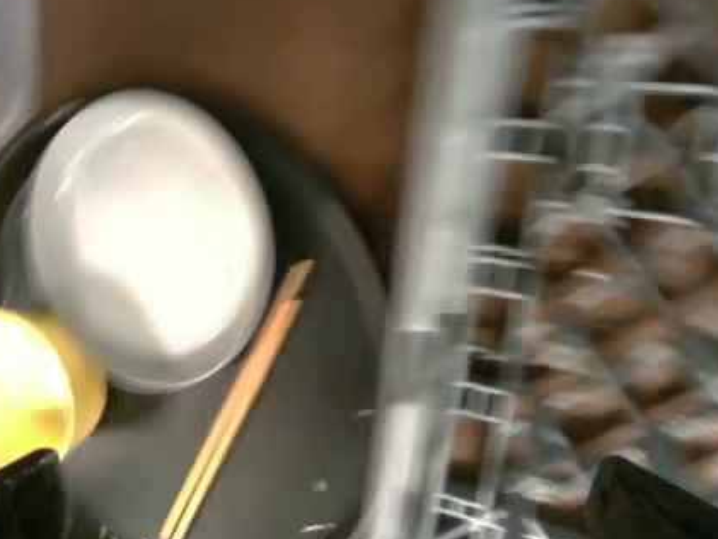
Q: does the rack wall at pixel x=468, y=316 sit closer to the lens than the plate at pixel x=152, y=236 does
Reply YES or NO.
A: YES
Q: Would the surface at x=91, y=243 be farther from the viewpoint than the surface at x=468, y=104? Reply YES or NO.
A: YES
Q: I want the one farther from the camera, the surface at x=601, y=277 or the surface at x=164, y=266.
A: The surface at x=164, y=266
Q: distance between the rack wall at pixel x=468, y=316 and the surface at x=45, y=283 in millimeters? No need to be exact.
A: About 296 millimetres
